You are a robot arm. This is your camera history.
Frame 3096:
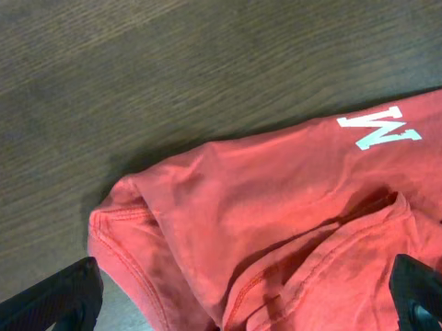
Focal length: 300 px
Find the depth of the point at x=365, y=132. 19.2 centimeters.
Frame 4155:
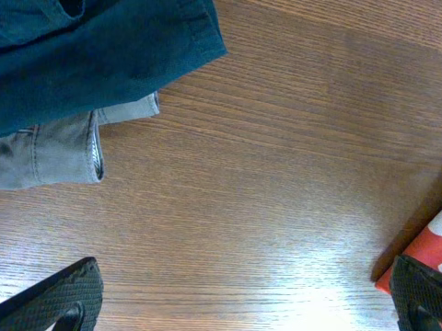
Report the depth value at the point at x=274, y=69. 23.5 centimeters.
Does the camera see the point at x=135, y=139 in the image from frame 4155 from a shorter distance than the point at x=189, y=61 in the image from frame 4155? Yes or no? No.
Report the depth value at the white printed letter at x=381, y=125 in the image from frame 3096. 19.0 centimeters.
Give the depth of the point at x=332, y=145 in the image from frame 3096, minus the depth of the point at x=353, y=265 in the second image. -9.3 centimeters.
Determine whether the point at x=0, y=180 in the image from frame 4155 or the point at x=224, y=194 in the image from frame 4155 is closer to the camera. The point at x=0, y=180 in the image from frame 4155.
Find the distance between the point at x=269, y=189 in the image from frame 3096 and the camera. 20.3 centimeters.
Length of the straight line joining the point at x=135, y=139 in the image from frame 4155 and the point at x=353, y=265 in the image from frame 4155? 23.9 centimeters.
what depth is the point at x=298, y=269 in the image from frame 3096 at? 19.8 centimeters.
